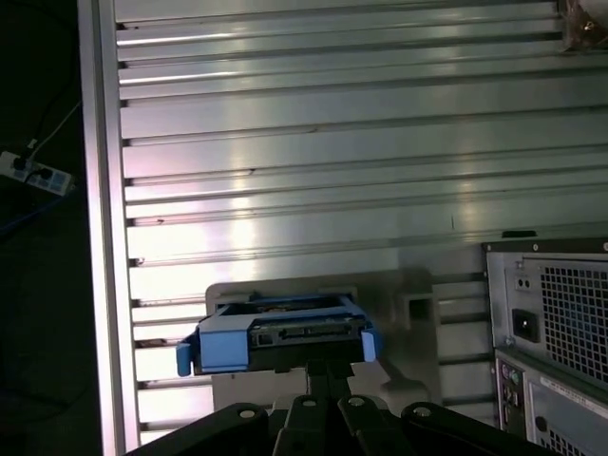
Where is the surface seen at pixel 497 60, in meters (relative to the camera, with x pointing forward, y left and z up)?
(0.382, -0.200, 0.176)

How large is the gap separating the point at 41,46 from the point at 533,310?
1533mm

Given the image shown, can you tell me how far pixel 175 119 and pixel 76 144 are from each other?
102.7 centimetres

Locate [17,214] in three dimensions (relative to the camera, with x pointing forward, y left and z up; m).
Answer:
(1.175, 0.895, 0.057)

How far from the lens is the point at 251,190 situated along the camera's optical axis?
37.4cm

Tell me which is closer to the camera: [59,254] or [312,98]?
[312,98]

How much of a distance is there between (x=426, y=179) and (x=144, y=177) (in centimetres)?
28.0

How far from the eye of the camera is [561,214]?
0.375m

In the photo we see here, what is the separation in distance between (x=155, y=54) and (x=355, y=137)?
0.220 m

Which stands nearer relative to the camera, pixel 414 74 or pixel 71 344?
pixel 414 74

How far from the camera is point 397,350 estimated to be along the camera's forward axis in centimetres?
36.1

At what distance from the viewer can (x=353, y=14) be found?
1.254 ft

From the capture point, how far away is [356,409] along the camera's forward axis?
110mm

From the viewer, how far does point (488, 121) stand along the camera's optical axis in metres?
0.379

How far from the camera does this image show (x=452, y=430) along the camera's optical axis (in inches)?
3.96

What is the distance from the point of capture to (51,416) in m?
1.171

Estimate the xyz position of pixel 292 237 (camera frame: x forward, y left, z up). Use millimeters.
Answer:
(372, 9, -6)

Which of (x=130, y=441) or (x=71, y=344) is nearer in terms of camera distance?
(x=130, y=441)

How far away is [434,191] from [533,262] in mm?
110

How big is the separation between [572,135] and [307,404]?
410mm

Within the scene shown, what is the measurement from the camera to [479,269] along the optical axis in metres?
0.372
